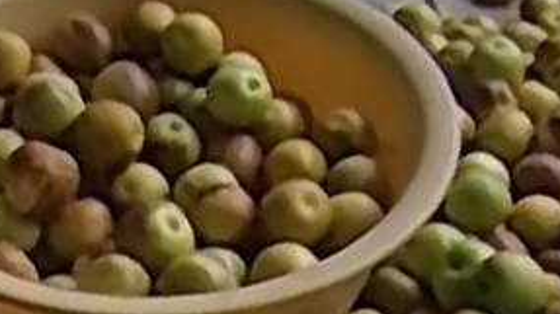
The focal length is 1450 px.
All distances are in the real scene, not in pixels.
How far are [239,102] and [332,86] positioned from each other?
8.1cm

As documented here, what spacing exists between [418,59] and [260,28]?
117mm

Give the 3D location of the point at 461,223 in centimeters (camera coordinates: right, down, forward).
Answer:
(9.8, 3.6, 79.0)

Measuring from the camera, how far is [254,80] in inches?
30.73

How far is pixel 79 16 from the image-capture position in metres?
0.84

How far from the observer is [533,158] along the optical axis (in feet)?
2.76

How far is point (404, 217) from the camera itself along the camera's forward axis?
687mm

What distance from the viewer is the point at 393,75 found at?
0.83 meters

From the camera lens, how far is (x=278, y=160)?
0.78 metres

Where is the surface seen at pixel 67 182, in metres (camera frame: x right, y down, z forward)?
(-0.105, 0.013, 0.716)

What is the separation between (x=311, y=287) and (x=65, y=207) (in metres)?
0.15

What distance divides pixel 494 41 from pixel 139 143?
29.1 cm

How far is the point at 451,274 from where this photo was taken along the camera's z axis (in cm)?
73.0

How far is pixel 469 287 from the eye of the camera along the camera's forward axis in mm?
711

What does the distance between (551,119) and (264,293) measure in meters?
0.29

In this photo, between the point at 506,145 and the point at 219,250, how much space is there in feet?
0.75

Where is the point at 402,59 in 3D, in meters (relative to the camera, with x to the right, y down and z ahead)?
(0.066, -0.052, 0.782)

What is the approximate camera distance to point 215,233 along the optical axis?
0.71m
